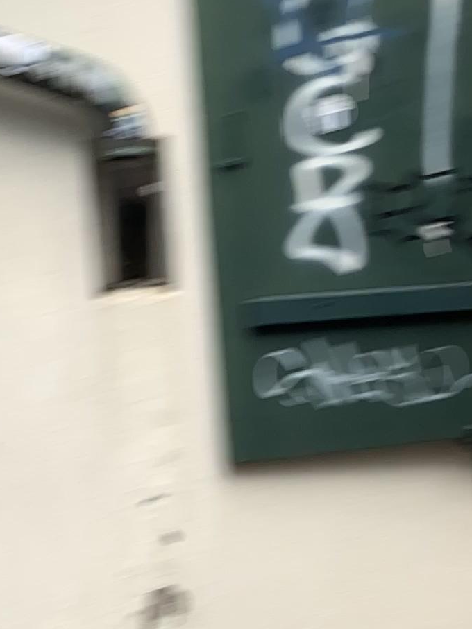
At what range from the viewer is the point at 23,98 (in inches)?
97.3

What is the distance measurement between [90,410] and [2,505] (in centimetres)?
29

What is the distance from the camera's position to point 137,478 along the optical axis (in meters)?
2.52

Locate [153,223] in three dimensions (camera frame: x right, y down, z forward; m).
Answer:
(-0.19, -0.20, 2.52)

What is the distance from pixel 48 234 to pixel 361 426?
2.73ft

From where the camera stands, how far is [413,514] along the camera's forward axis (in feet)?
8.67

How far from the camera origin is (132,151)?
2.48 m

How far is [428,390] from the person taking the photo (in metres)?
2.57

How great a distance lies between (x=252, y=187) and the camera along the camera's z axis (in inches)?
99.1

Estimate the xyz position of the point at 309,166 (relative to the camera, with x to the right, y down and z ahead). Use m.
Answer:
(0.17, -0.33, 2.53)

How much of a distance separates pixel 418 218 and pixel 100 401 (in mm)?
834

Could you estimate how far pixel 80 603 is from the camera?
8.20 feet

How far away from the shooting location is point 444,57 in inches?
101

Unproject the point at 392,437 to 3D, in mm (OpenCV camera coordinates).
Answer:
(364, 285, 2572)

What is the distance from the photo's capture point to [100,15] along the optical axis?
2499mm
